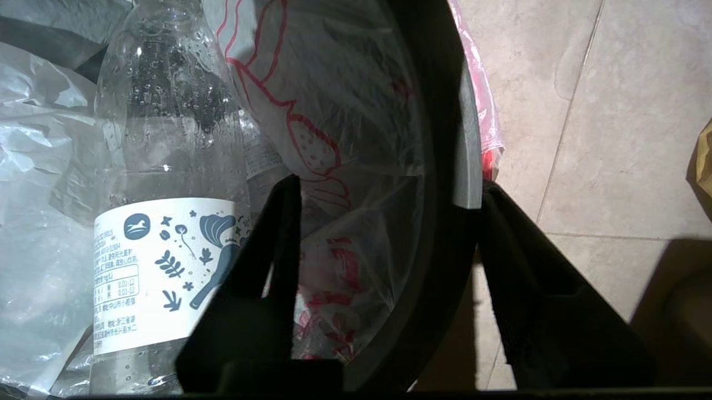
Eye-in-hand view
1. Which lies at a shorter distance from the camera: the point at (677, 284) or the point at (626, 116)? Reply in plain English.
The point at (626, 116) is nearer.
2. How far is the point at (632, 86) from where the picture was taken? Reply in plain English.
About 36.9 cm from the camera.
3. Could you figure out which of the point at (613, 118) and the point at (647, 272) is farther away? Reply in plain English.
The point at (647, 272) lies farther out.
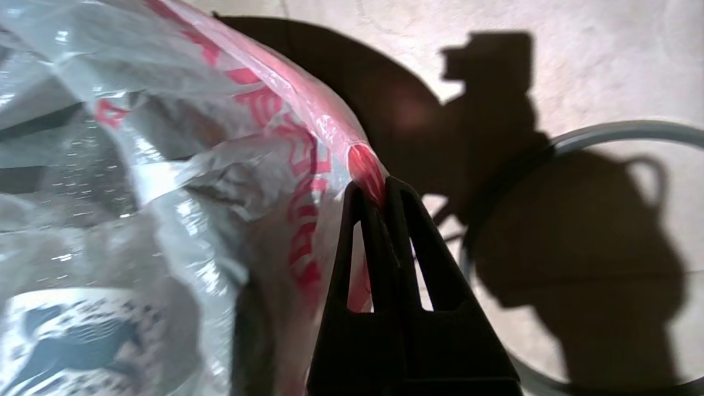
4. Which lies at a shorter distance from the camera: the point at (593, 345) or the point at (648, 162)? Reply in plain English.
The point at (648, 162) is nearer.
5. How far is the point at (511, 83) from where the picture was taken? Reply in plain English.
About 30.7 cm from the camera.
